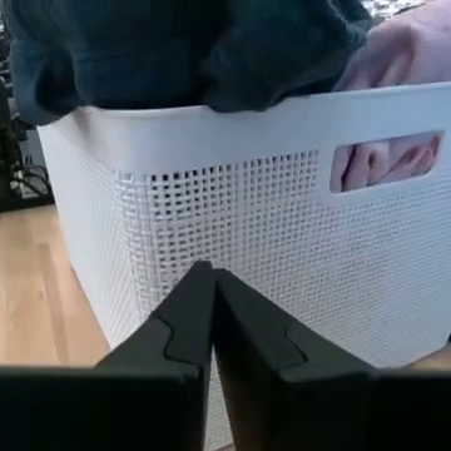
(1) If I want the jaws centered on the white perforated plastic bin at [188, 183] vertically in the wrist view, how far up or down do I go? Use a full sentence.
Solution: In the wrist view, the vertical jog that puts the tool tip in line with the white perforated plastic bin is 0.5 inches up.
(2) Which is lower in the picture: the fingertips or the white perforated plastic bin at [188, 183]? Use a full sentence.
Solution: The fingertips are lower in the picture.
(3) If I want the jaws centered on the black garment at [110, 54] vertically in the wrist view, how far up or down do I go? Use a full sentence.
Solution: In the wrist view, the vertical jog that puts the tool tip in line with the black garment at [110, 54] is 2.4 inches up.
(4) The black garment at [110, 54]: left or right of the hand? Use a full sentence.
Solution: Relative to the end effector, the black garment at [110, 54] falls on the left.
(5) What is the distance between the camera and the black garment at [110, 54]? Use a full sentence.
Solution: The camera depth at the black garment at [110, 54] is 5.8 inches.
